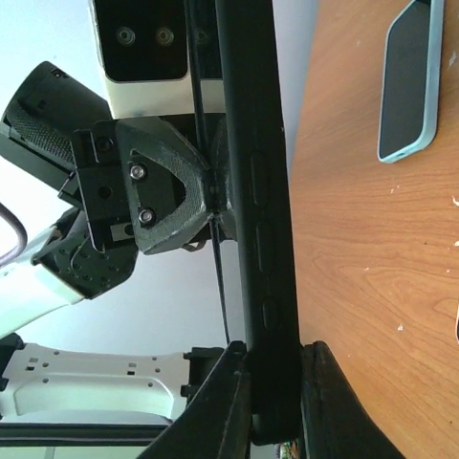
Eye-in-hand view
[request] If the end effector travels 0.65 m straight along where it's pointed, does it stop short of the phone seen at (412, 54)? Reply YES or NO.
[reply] NO
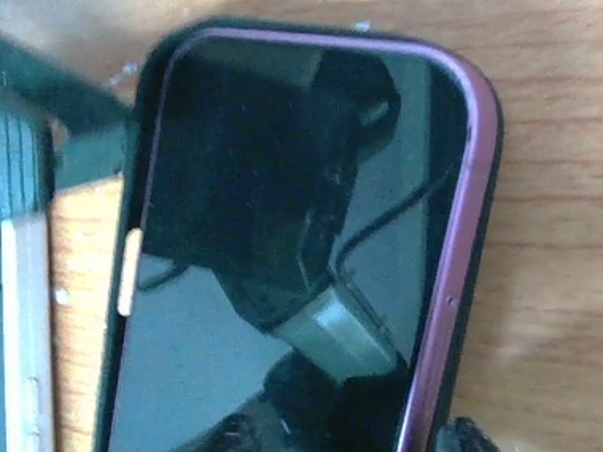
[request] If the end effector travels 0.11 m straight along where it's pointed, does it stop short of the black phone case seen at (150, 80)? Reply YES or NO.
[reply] NO
